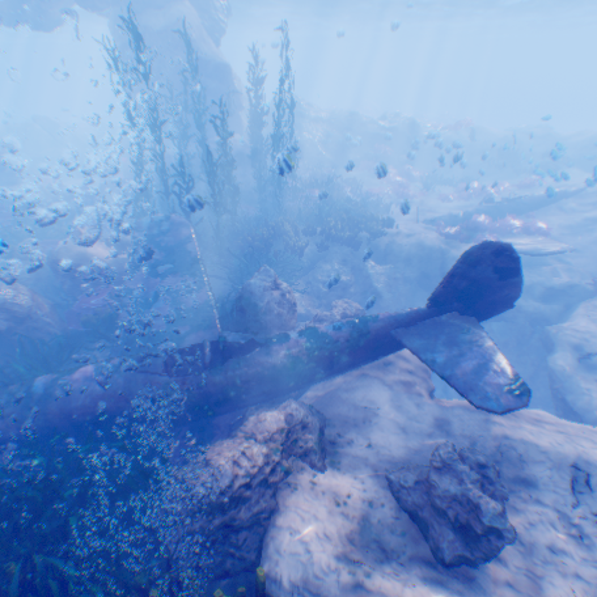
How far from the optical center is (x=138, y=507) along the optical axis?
6.79 meters

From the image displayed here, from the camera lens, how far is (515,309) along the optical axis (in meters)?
14.9

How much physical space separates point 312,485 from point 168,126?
24925 mm

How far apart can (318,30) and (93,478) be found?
62919mm

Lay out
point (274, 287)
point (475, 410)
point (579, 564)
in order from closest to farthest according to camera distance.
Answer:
point (579, 564) < point (475, 410) < point (274, 287)

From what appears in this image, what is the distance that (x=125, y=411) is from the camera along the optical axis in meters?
8.02

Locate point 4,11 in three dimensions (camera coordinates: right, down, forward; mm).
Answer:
(-16544, -16242, 23162)

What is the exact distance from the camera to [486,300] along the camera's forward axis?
849 centimetres

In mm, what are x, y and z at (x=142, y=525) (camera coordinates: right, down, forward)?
(-2447, 3543, 6787)

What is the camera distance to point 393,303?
54.4 feet

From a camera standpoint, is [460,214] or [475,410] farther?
[460,214]

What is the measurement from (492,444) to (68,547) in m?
6.72

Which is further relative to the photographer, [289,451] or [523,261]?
[523,261]

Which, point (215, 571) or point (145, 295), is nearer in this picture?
point (215, 571)

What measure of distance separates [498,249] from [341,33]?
958 inches

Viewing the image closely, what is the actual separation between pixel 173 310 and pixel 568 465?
896 cm

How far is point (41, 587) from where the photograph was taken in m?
5.60

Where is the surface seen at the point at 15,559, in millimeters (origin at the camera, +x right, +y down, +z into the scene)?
(-4036, 3706, 6222)

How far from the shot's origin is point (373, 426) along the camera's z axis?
792 cm

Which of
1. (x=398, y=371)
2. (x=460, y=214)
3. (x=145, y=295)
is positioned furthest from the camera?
(x=460, y=214)

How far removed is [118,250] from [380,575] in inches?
500

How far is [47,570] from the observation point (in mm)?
5859

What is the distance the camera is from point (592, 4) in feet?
122
